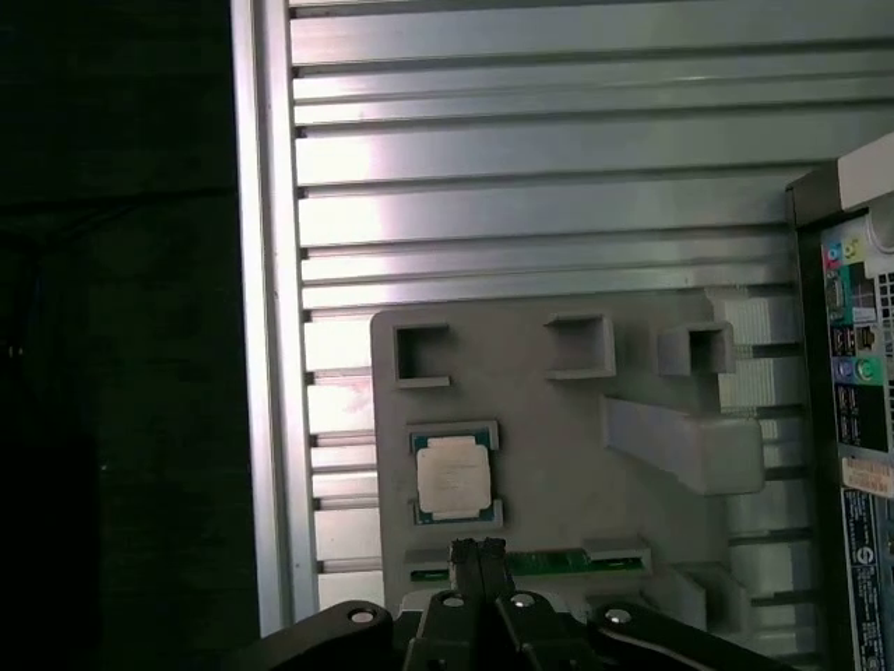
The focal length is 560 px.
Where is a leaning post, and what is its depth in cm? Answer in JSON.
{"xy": [686, 445], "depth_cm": 21.3}
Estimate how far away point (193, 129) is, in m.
1.18
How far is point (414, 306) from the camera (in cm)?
35.7
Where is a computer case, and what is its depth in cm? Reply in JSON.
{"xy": [859, 421], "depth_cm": 31.9}
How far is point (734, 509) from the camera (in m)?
0.35
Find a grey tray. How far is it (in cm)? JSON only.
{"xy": [560, 474], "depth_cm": 34.5}
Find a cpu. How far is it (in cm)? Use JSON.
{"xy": [456, 474], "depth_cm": 32.9}
